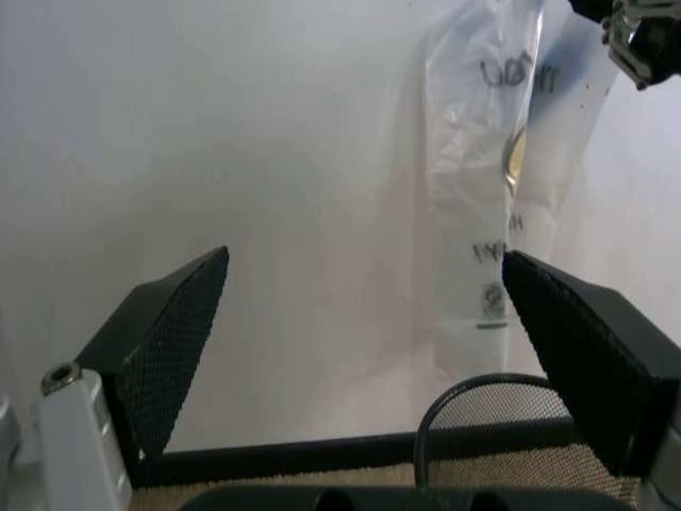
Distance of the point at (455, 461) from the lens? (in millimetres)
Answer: 614mm
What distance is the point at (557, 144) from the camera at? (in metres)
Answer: 0.480m
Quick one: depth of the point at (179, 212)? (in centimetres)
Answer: 46.5cm
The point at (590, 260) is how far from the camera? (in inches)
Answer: 21.3in
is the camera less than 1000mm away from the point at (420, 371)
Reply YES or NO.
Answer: YES
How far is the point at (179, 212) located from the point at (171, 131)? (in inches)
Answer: 3.1in
